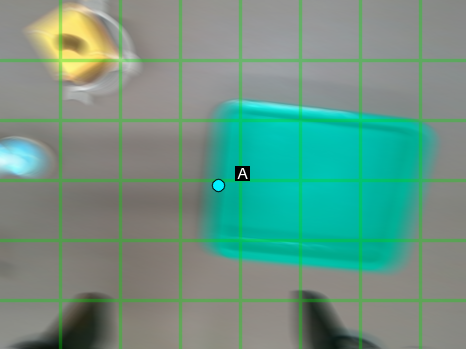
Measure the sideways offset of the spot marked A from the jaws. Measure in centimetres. Right by 0.5 centimeters
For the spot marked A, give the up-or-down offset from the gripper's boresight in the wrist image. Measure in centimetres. Up by 0.6 centimeters
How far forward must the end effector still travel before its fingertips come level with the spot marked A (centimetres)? Roughly 37.0 centimeters
